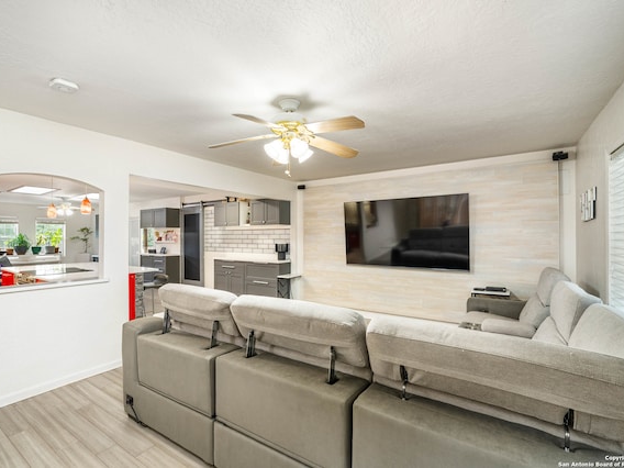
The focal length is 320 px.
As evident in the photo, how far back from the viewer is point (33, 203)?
381 centimetres

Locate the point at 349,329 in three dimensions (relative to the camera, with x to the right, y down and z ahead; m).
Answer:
(0.17, 0.43, 1.44)

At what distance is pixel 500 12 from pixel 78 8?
82.3 inches

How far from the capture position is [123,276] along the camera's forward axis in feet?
11.5

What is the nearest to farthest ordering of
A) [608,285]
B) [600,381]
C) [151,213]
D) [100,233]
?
1. [600,381]
2. [608,285]
3. [100,233]
4. [151,213]

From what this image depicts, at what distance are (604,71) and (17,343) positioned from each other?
5.07 meters

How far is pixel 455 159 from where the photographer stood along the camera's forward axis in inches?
187

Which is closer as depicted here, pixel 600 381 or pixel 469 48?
pixel 600 381

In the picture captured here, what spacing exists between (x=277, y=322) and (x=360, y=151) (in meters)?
3.05

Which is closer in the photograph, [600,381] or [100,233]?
[600,381]

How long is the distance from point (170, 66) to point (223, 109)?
713mm

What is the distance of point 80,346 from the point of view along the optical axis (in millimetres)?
3144

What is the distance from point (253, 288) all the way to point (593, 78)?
5.55m

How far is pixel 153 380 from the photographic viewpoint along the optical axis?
2.11 metres

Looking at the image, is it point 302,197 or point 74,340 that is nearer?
point 74,340

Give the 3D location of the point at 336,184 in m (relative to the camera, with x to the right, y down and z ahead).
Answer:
(0.46, -0.94, 6.02)

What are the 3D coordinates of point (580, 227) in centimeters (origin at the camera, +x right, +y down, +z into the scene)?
(312, -7, 383)

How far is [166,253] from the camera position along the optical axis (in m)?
8.36

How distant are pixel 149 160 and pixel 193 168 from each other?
646 mm

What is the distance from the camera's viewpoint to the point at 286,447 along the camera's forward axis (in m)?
1.51

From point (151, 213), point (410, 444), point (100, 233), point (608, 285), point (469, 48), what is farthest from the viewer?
point (151, 213)

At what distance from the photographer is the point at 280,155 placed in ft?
8.64

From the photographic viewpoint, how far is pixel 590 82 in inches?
94.4
